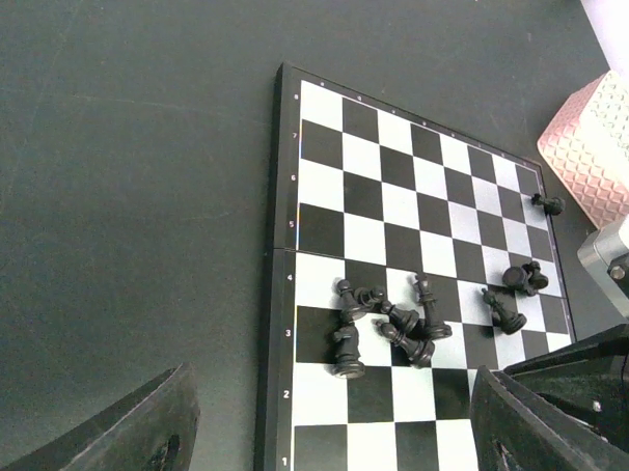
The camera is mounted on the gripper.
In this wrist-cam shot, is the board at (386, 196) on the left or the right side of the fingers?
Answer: Right.
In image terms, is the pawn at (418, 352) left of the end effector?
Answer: No.
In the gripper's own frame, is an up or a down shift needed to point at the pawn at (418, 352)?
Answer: Down.
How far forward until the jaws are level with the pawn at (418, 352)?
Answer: Approx. 12.1 centimetres.
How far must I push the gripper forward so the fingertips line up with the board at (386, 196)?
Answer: Approx. 20.5 centimetres.
